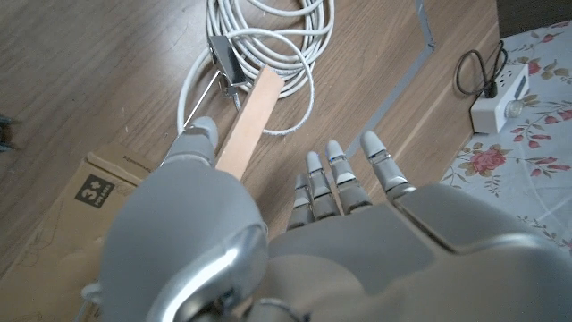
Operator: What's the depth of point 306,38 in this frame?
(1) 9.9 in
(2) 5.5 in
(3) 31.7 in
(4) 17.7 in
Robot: 1
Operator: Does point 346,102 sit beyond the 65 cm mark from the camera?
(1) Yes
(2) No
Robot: 2
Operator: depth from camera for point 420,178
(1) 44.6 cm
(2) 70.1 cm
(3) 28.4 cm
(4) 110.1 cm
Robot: 1
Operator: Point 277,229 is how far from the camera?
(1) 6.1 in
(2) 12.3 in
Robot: 2
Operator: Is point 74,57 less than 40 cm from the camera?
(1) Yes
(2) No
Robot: 1
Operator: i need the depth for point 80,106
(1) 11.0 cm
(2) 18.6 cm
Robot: 2
